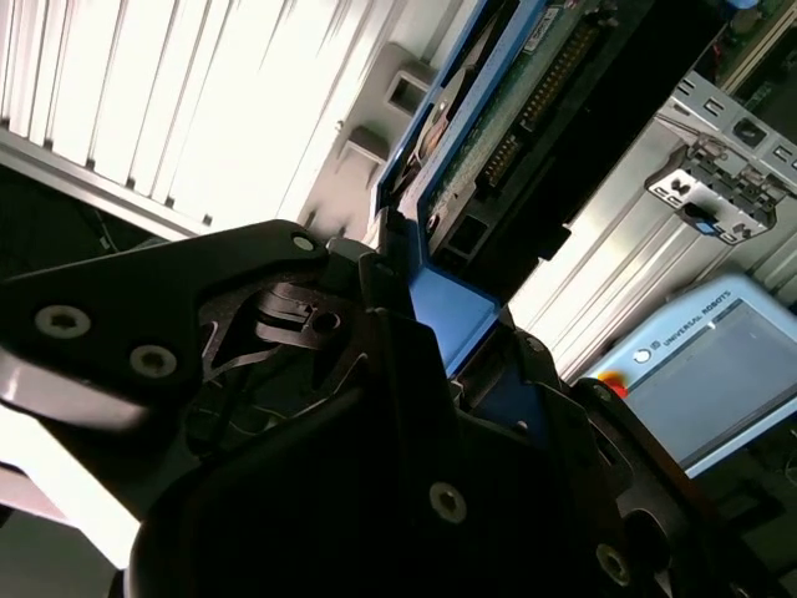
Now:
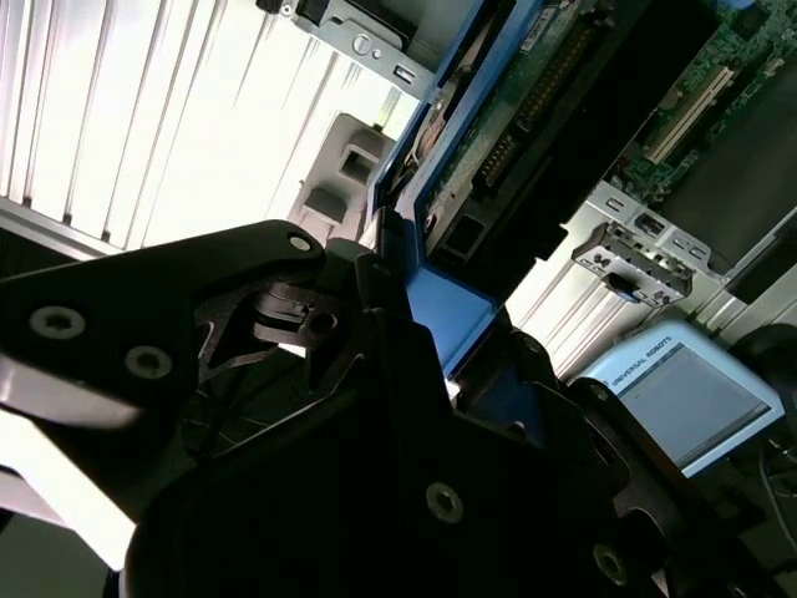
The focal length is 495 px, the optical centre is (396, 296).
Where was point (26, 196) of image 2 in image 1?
[47, 138]
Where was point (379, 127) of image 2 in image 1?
[426, 60]
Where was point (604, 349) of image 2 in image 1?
[655, 307]
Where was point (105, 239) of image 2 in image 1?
[129, 187]
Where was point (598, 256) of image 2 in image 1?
[677, 181]
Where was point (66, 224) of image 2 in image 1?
[89, 169]
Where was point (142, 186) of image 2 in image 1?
[170, 128]
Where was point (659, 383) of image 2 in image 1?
[713, 344]
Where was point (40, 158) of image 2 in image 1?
[62, 98]
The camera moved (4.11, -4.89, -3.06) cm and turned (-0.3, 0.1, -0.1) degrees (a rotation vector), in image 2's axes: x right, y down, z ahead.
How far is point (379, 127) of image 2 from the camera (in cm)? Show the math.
In image 1: (426, 60)
Lens distortion: small
Corrected for the turn = (426, 60) rotated by (0.3, -0.1, 0.1) degrees = (426, 57)
Disparity in y = 57 - 127 = -70 px
Pixels from centre = 57 - 296 = -239 px
Depth = (focal length * move down - pixels from centre * move ahead) / disparity = (495 * (-4.89) - (-239) * (-3.06)) / (-70) = (-2420.55 - 731.34) / (-70) = -3151.89 / (-70) = 45.0 cm
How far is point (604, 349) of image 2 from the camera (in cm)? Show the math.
In image 1: (655, 307)
Lens distortion: small
Corrected for the turn = (655, 307) rotated by (0.3, -0.1, 0.1) degrees = (654, 305)
Disparity in x = 654 - 604 = 50 px
Pixels from centre = 654 - 396 = 258 px
Depth = (focal length * move right - pixels from centre * move ahead) / disparity = (495 * 4.11 - 258 * (-3.06)) / 50 = (2034.45 - (-789.48)) / 50 = 2823.93 / 50 = 56.5 cm
